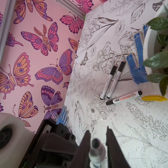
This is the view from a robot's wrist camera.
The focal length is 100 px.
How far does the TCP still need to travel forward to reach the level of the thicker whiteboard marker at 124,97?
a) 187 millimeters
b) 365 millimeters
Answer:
a
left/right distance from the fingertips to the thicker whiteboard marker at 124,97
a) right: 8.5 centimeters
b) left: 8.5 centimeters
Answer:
a
